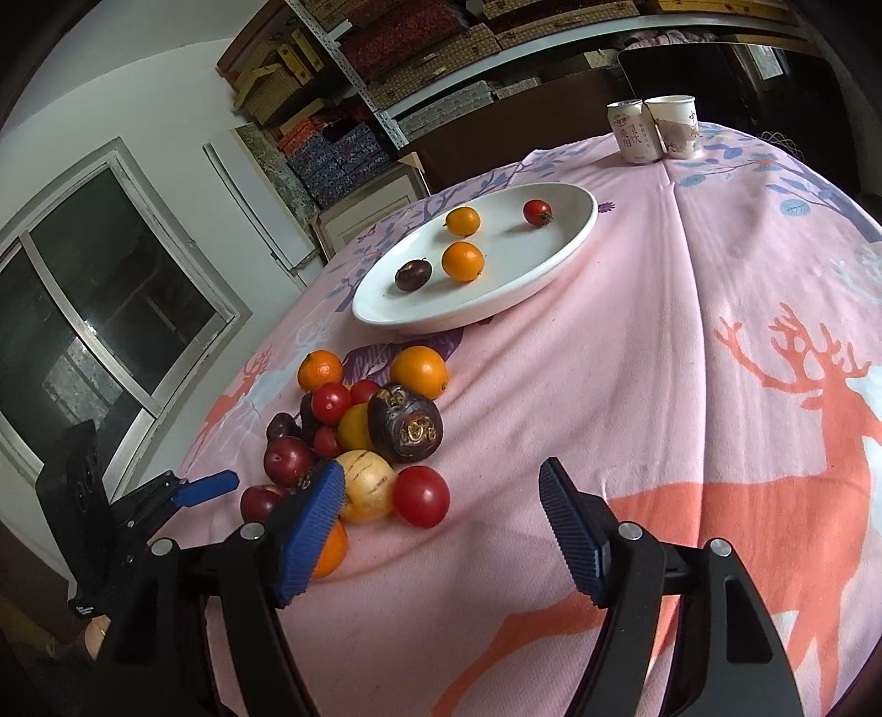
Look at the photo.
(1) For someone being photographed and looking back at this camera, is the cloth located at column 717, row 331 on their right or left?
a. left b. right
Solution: a
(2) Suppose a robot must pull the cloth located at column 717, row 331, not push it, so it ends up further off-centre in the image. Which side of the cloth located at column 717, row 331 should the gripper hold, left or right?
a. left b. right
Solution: b
